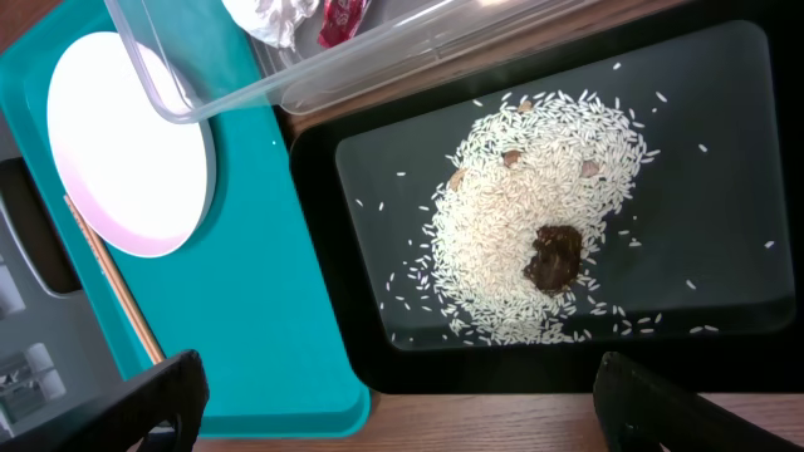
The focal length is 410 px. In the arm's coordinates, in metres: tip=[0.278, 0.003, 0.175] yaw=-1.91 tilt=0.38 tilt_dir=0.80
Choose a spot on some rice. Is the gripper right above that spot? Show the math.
Rice: pixel (503, 226)
Spot straight below the gripper: (498, 206)
Error right in the image ~ 0.004 m
Error up in the image ~ -0.014 m
Image right, in the arm's axes = (cos(yaw), sin(yaw)) = (cos(-1.91), sin(-1.91)) = (-0.333, -0.943)
Image up, in the arm's axes = (-sin(yaw), cos(yaw)) = (0.943, -0.333)
Move = error right * image right + error up * image up = 0.004 * (-0.333, -0.943) + (-0.014) * (0.943, -0.333) = (-0.015, 0.001) m
New position = tip + move = (0.278, 0.003) + (-0.015, 0.001) = (0.263, 0.004) m
Distance to move = sqrt((-0.015)**2 + 0.001**2) = 0.015 m
Lined up (within 0.02 m)? 0.015 < 0.02, so yes
